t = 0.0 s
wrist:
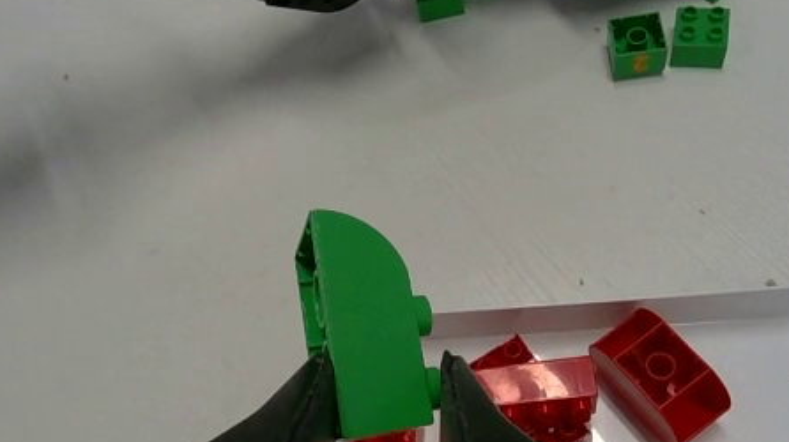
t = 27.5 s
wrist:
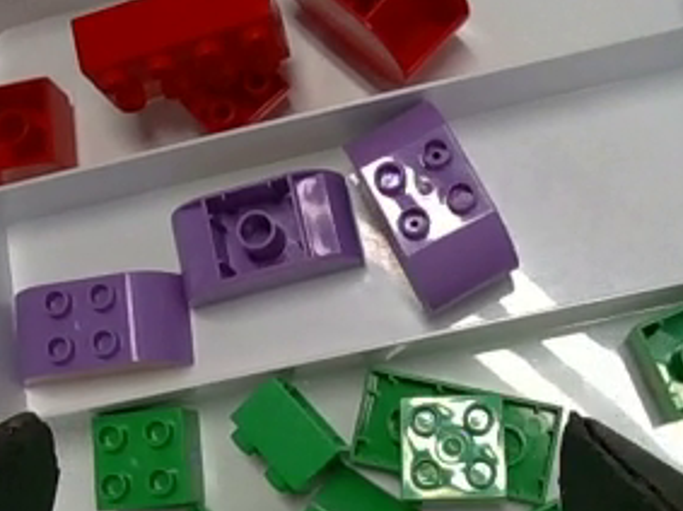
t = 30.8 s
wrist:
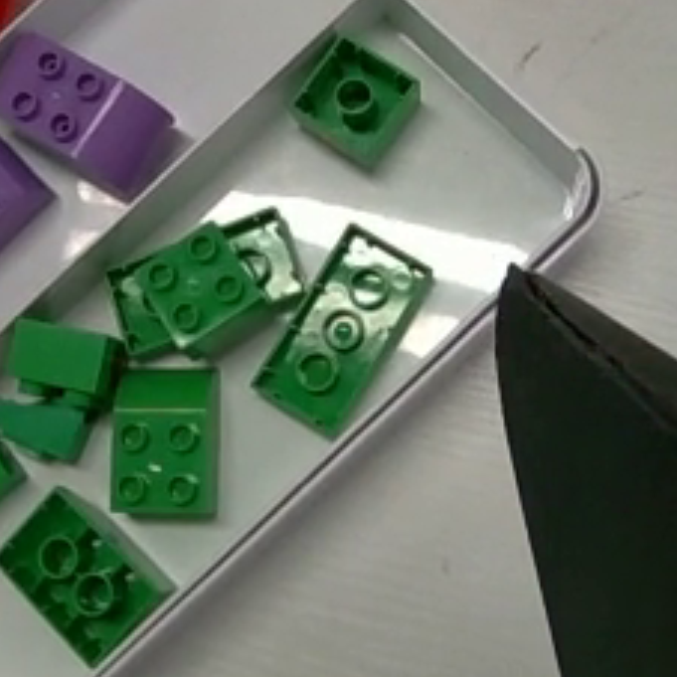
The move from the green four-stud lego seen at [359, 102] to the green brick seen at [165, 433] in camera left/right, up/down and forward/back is 65mm to the left, 107mm down and 35mm back.
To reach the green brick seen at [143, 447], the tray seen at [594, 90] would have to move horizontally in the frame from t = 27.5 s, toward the left.
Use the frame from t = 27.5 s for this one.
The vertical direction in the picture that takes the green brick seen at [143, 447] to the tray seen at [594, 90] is up.
